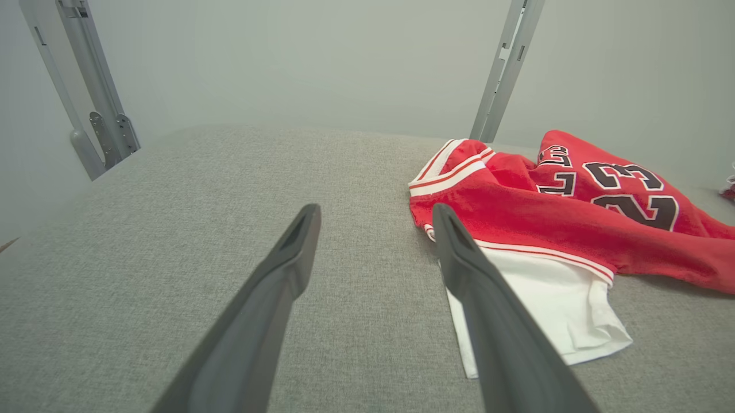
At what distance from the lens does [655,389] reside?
17.3 cm

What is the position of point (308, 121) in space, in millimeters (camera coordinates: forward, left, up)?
(771, 162, 210)

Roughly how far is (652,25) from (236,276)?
1025mm

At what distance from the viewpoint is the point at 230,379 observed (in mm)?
55

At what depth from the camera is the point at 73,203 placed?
27.5cm

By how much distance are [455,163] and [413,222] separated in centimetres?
7.7

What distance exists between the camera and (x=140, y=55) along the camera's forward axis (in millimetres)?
662

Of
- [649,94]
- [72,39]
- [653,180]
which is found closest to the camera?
[653,180]

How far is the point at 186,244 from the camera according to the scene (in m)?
0.231

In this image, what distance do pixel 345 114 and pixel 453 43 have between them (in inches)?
12.65

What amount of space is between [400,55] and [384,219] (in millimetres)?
561

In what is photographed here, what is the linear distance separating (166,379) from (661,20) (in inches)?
43.27

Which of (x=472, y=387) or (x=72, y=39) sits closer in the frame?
(x=472, y=387)

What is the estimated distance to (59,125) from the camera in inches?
22.85

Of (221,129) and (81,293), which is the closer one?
(81,293)

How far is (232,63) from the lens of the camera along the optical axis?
68.3 cm

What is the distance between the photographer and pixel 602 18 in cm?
63.5

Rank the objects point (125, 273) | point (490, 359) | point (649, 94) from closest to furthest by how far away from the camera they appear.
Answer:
1. point (490, 359)
2. point (125, 273)
3. point (649, 94)

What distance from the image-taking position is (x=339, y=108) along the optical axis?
756mm

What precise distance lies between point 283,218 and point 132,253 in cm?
12.2

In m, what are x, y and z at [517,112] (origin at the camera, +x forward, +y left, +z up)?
(0.775, -0.421, 0.239)

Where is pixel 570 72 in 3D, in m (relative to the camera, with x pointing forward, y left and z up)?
(0.709, -0.529, 0.327)

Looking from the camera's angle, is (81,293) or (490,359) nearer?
(490,359)
